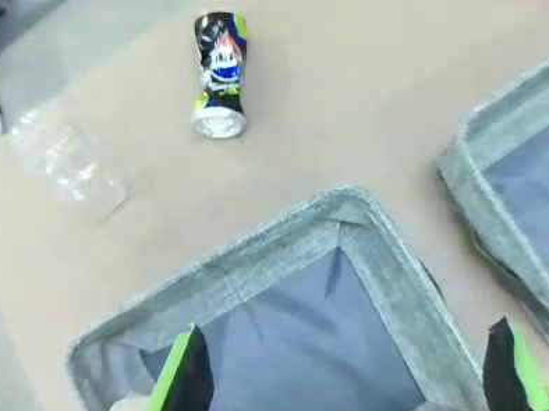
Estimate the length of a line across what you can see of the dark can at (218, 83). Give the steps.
Real size ≈ 12.0 cm
Edge pixels: (218, 138), (220, 11)
Apparent size = √((220 - 218)² + (138 - 11)²) = 127 px
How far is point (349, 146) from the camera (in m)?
0.458
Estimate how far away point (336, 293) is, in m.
0.427
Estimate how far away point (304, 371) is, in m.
0.417
